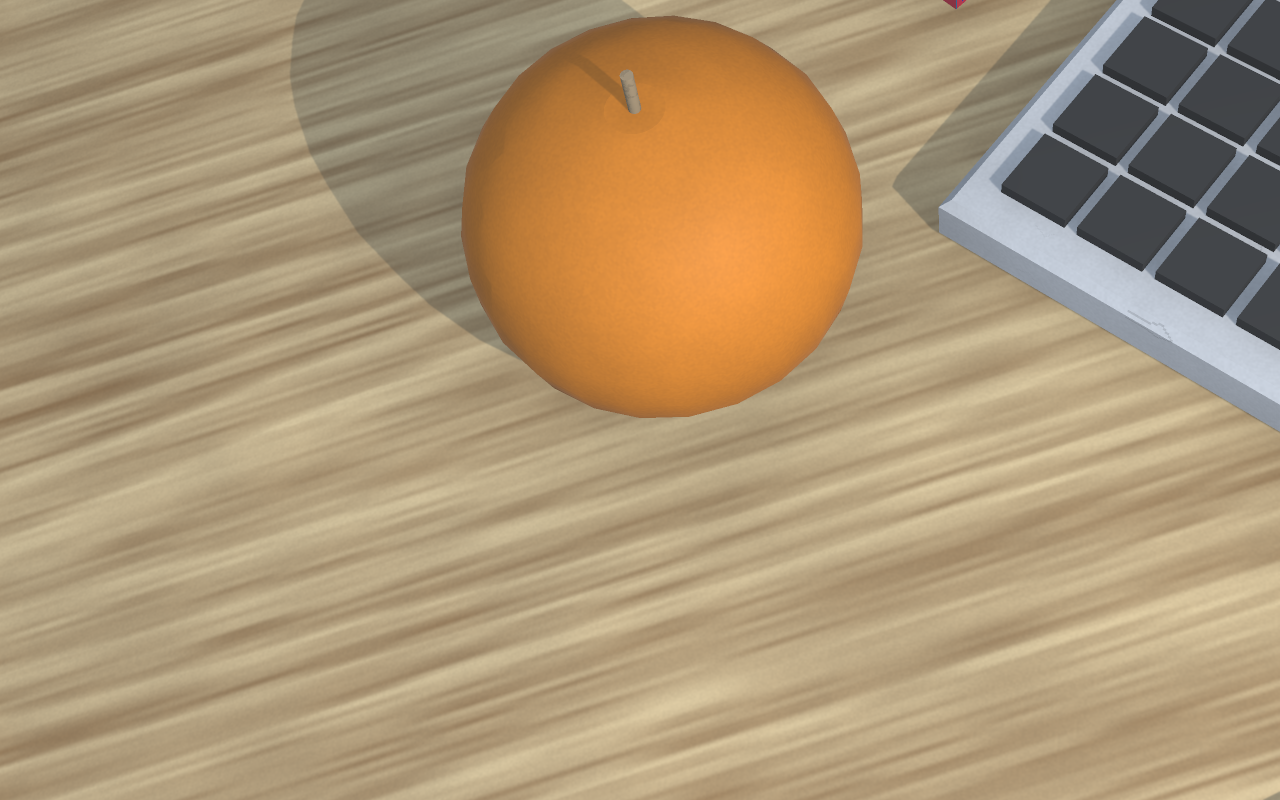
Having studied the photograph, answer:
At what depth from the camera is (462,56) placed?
47.4 cm

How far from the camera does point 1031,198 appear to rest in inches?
16.18

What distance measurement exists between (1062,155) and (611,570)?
13.0 cm

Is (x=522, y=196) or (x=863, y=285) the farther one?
(x=863, y=285)

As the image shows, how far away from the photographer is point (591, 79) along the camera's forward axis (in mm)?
371

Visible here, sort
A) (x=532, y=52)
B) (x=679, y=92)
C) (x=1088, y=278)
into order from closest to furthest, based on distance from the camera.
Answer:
(x=679, y=92)
(x=1088, y=278)
(x=532, y=52)

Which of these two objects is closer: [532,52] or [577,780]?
[577,780]

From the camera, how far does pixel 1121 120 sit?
41.7cm

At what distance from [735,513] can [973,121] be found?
0.11m

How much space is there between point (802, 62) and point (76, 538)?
19.8cm

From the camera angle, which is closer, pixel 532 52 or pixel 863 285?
pixel 863 285

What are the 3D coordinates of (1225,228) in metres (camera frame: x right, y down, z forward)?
(0.122, -0.036, 0.404)

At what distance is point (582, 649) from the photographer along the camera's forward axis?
39.6 cm

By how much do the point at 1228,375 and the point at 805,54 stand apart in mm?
129

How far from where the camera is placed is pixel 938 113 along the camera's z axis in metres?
0.45

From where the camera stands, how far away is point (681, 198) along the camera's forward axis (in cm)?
35.8

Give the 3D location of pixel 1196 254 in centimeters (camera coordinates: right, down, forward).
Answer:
(11.4, -3.0, 39.9)

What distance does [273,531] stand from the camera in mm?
419

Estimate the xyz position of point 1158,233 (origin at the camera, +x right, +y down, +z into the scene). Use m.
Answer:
(0.107, -0.034, 0.403)

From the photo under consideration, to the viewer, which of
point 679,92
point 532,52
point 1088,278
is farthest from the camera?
point 532,52

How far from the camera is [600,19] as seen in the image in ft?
1.55

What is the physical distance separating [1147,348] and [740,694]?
112 millimetres

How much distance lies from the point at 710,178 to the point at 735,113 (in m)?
0.01
